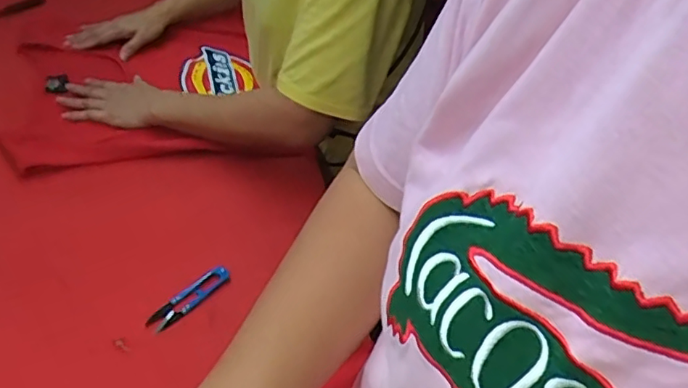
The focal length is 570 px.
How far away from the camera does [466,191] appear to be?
0.243 meters

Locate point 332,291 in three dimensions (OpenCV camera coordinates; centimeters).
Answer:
(-0.8, 6.3, 36.9)

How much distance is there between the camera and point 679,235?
0.173m

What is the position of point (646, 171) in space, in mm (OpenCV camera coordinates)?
(97, -7, 181)

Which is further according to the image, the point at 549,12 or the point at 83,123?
the point at 83,123

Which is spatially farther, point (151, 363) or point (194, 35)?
point (194, 35)

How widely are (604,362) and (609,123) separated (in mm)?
80

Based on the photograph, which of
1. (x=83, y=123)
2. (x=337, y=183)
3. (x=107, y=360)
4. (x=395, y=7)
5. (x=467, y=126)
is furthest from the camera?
(x=83, y=123)

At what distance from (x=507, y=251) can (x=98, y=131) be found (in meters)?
0.686

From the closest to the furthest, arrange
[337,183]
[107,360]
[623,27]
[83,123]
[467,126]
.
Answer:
[623,27] < [467,126] < [337,183] < [107,360] < [83,123]

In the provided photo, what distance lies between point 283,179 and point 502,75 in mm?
577

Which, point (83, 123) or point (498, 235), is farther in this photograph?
point (83, 123)

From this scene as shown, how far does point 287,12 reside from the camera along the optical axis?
73.7 centimetres

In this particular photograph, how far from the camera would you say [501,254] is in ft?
0.715

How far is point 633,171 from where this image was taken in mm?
184

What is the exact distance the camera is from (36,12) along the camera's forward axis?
90.9 cm

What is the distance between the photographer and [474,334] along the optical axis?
0.226 metres

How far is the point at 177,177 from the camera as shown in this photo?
744 mm

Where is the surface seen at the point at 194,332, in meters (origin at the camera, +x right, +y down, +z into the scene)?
(-0.157, 0.144, 0.592)

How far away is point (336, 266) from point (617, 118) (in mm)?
223

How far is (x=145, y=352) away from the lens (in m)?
0.571

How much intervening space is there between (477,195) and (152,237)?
1.956 feet
